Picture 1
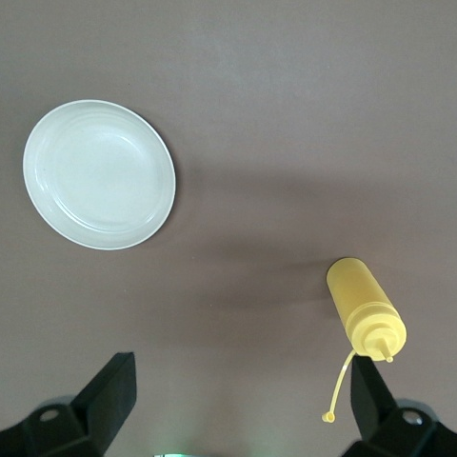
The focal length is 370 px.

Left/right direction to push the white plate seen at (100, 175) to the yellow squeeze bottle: right.
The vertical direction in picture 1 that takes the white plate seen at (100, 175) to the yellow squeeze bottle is down.
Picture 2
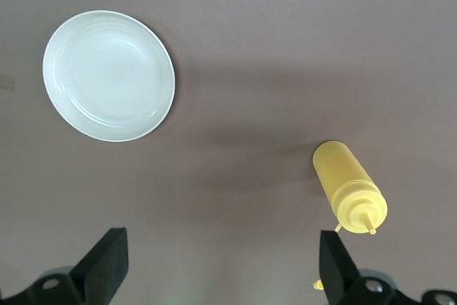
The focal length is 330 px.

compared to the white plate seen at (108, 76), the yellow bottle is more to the right in this shot.
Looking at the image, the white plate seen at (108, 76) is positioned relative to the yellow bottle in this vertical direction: up.
